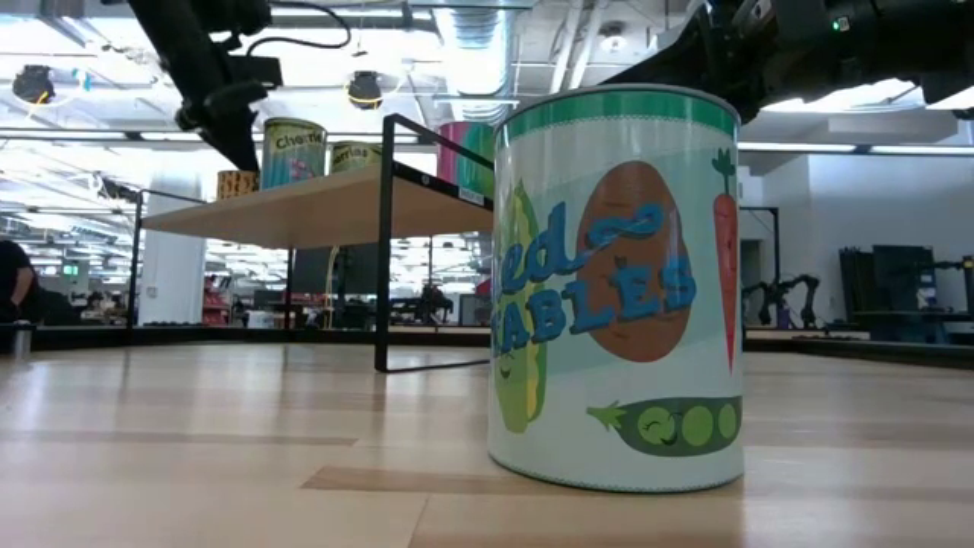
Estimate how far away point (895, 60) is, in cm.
28.1
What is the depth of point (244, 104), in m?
0.497
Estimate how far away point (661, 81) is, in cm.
29.9
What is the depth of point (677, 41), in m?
0.291
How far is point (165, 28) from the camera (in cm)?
50.4
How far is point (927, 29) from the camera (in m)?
0.271
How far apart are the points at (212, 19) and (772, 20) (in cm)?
56.7
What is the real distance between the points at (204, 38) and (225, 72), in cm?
3.6
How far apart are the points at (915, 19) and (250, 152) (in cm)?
59.7
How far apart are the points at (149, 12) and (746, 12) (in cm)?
54.4
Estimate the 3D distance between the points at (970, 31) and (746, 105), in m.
0.112
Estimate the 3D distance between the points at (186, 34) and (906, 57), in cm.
60.8
